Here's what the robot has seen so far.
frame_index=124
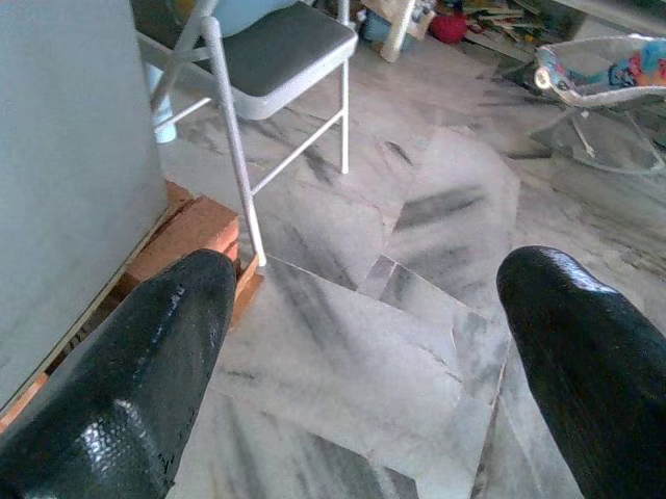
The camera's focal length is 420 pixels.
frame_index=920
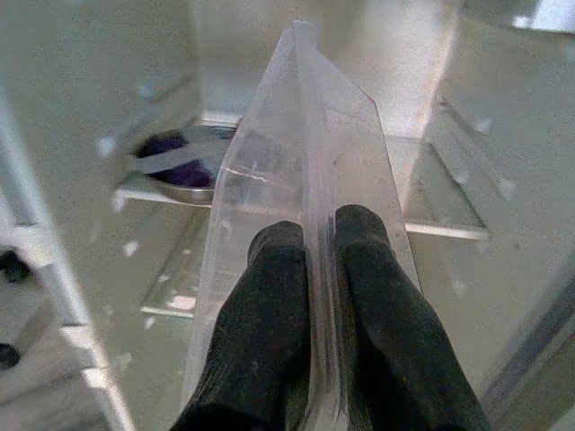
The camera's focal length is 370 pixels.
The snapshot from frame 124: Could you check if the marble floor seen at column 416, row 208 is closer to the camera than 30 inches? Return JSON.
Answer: {"value": false}
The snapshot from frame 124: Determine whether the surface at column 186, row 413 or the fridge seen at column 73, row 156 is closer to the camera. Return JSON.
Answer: {"value": "surface at column 186, row 413"}
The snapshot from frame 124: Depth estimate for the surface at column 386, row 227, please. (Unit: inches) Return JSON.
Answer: {"value_in": 43.6}
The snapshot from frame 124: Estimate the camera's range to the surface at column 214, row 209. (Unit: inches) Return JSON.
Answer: {"value_in": 30.6}
